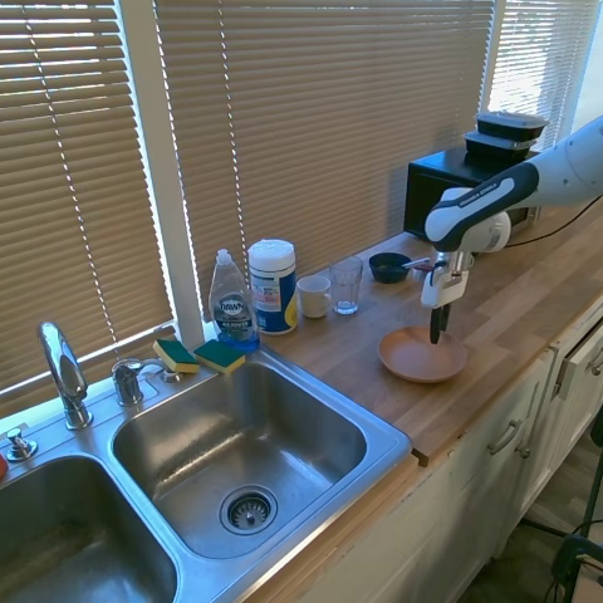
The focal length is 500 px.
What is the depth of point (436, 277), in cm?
105.8
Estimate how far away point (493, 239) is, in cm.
99.3
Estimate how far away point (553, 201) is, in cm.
83.5
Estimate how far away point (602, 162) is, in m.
0.75
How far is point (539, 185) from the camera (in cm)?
82.1
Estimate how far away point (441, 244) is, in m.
0.97
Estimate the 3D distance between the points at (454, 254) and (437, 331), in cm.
18.0
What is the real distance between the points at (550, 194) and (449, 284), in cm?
33.8
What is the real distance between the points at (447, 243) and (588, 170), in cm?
27.0
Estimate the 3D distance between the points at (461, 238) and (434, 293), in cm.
14.7
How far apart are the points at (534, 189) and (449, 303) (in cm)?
38.7
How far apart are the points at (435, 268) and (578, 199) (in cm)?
31.2
